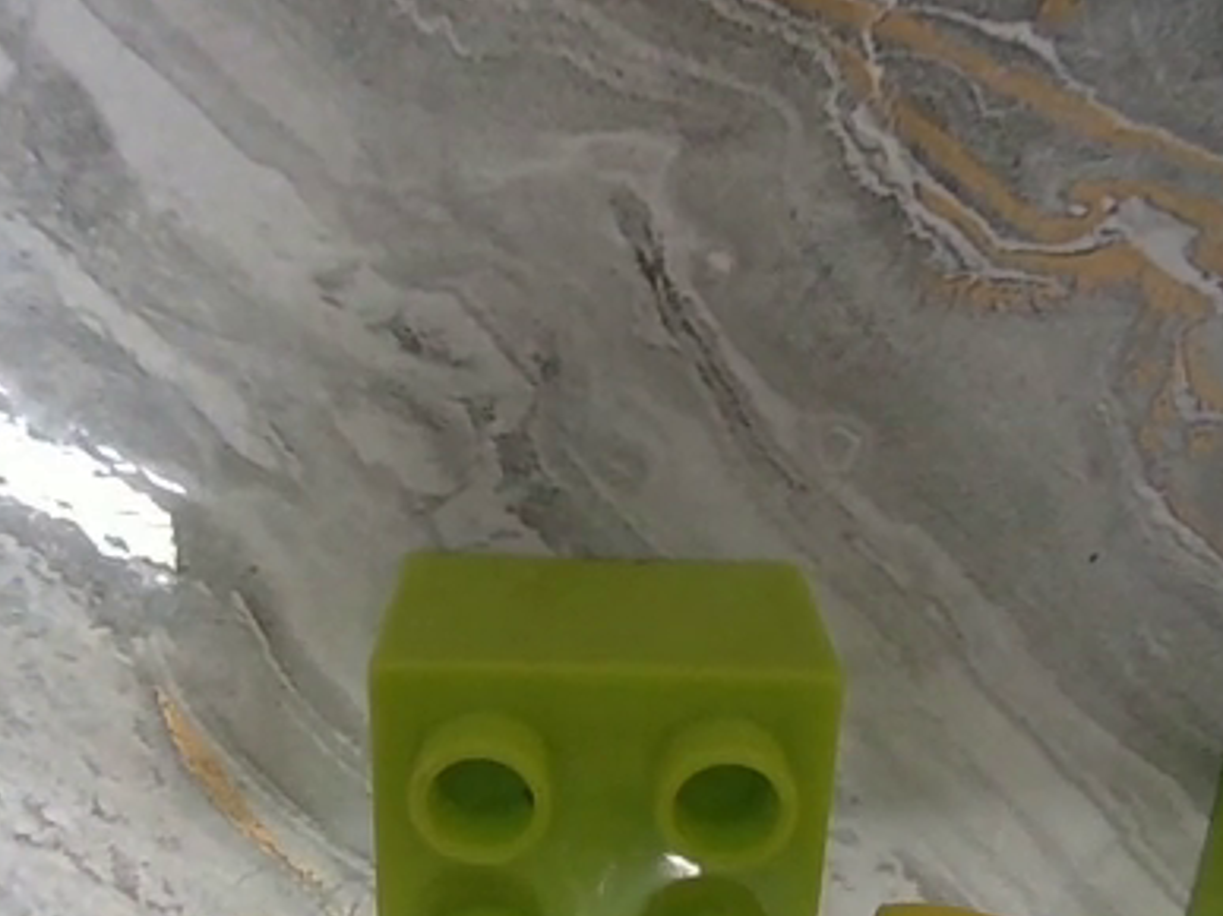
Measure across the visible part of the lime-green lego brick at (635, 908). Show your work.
Real size ≈ 3.1 cm
Edge pixels: (380, 908), (816, 908)
Apparent size = 816 − 380 = 436 px
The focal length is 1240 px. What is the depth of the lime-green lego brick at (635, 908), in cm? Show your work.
Distance from the camera = focal length × real size ÷ apparent size = 1240 × 3.1 ÷ 436 = 8.8 cm
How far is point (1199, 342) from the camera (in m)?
0.09
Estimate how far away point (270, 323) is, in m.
0.09
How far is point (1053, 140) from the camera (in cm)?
8.7
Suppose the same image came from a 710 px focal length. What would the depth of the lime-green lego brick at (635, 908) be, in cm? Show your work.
Distance from the camera = focal length × real size ÷ apparent size = 710 × 3.1 ÷ 436 = 5.0 cm
